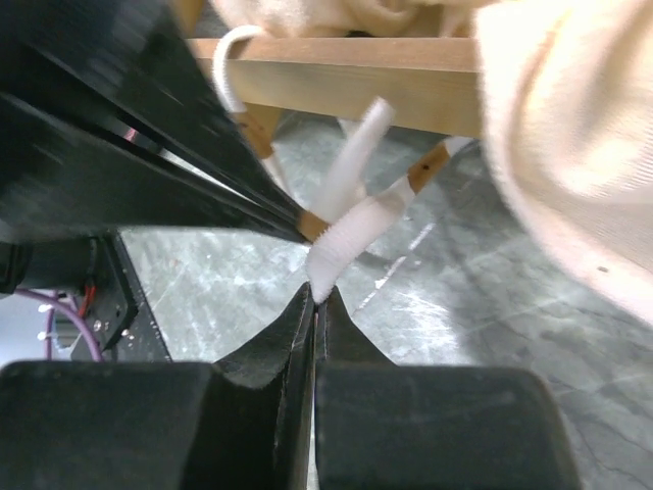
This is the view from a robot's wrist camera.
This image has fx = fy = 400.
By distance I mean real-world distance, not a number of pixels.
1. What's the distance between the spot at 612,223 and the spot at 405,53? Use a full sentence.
Measured in 3D, the distance from the spot at 612,223 to the spot at 405,53 is 69 mm.
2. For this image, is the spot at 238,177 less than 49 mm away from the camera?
No
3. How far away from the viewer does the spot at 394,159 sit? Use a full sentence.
From the viewpoint of this photo, the spot at 394,159 is 226 mm away.
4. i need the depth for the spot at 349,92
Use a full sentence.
Along the camera's viewing axis, the spot at 349,92 is 143 mm out.
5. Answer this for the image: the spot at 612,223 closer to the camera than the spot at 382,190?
Yes
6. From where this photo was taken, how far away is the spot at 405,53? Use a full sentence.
The distance from the camera to the spot at 405,53 is 113 mm.
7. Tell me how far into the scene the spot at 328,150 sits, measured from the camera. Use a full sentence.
From the look of it, the spot at 328,150 is 256 mm from the camera.
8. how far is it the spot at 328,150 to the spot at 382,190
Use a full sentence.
The straight-line distance between the spot at 328,150 and the spot at 382,190 is 51 mm.
